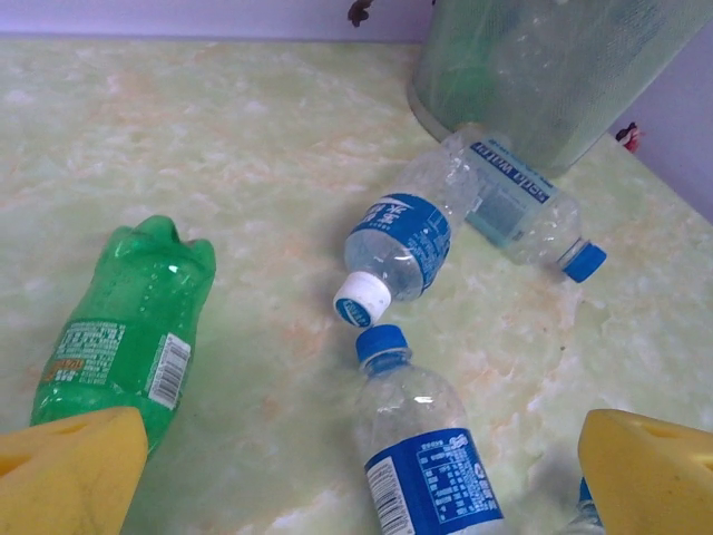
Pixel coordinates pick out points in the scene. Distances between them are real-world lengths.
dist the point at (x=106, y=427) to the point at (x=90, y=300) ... 14.2 cm
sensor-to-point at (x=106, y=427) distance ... 7.9 cm
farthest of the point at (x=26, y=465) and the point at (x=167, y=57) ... The point at (x=167, y=57)
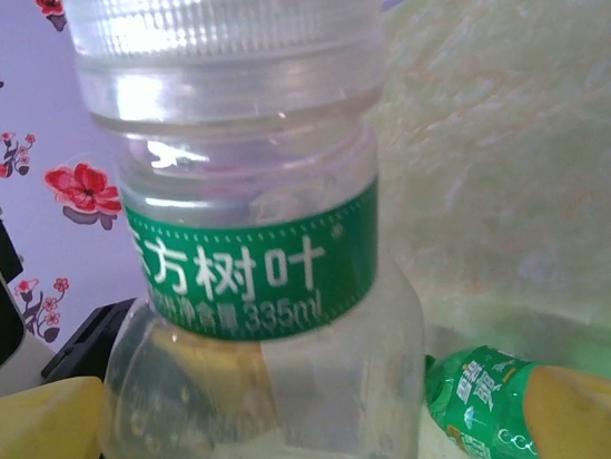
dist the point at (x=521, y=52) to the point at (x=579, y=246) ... 17.9 cm
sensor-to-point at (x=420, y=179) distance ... 39.7 cm
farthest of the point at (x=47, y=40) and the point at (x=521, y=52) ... The point at (x=47, y=40)
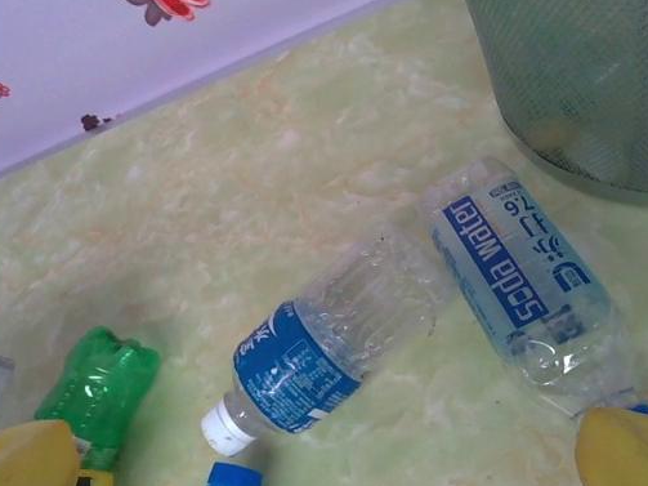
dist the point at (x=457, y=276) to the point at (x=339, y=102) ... 22.4 cm
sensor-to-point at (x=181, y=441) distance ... 34.3 cm
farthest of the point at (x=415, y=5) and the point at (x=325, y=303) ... The point at (x=415, y=5)
